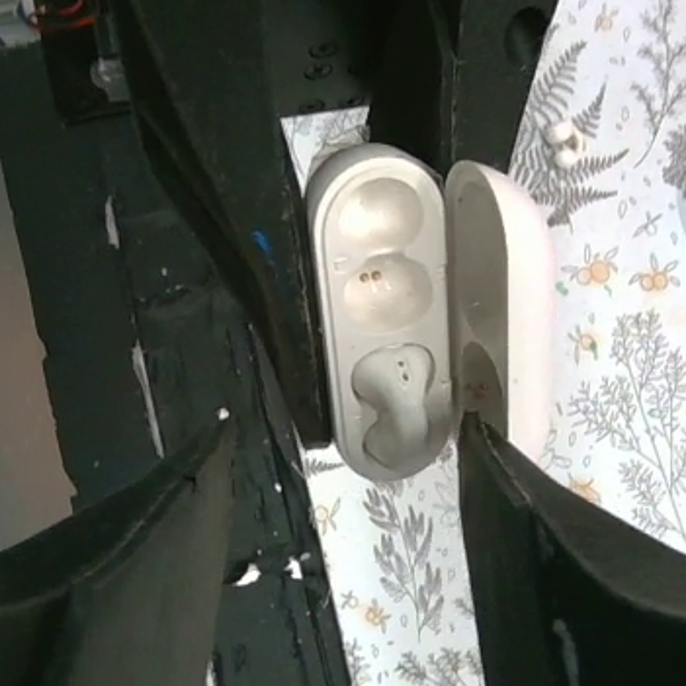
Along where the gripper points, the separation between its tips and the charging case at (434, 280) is 1.8 cm.
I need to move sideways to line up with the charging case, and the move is 1.6 cm to the right.
